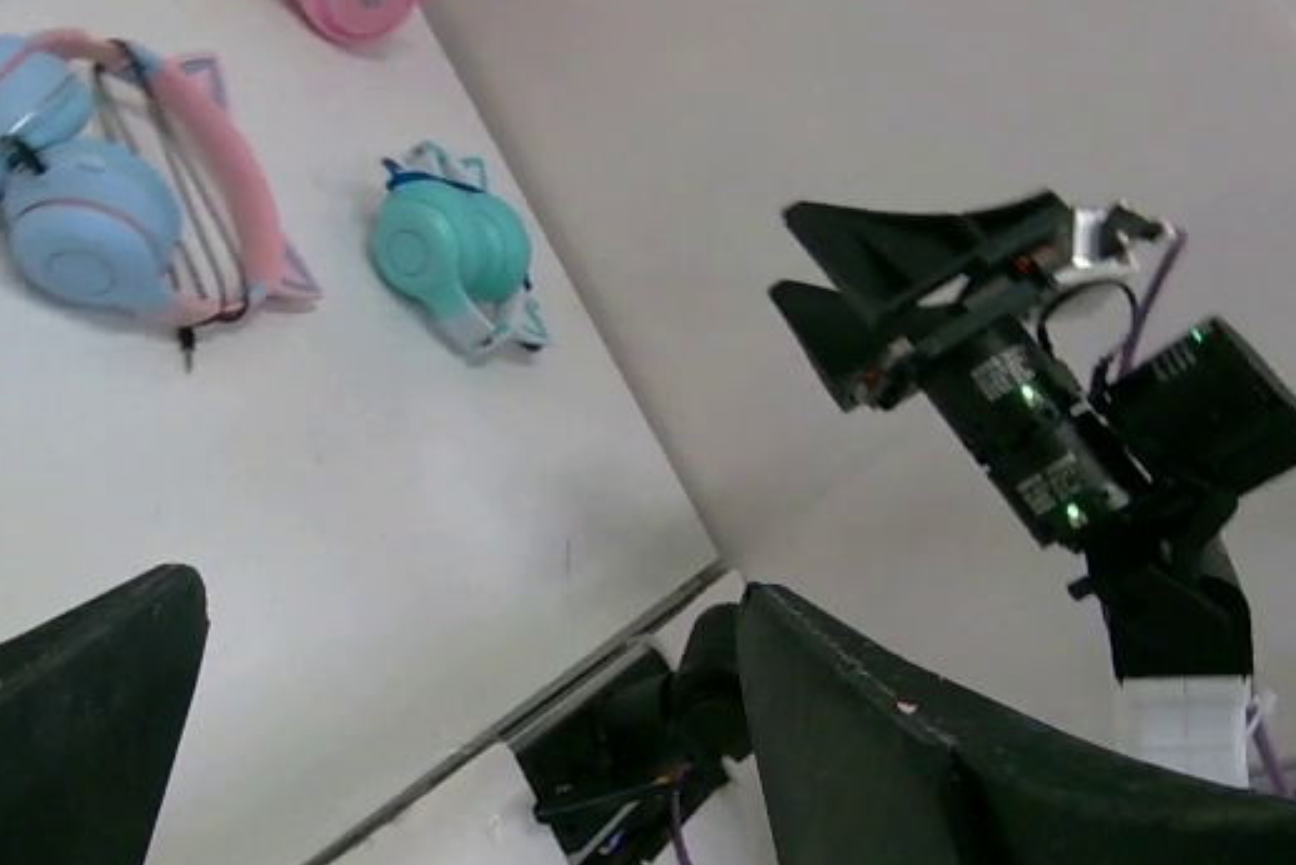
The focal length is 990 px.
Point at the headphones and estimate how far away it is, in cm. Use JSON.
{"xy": [91, 211], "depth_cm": 46.1}
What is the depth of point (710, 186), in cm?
86.9
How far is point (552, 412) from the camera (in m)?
0.822
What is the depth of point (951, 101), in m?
0.747
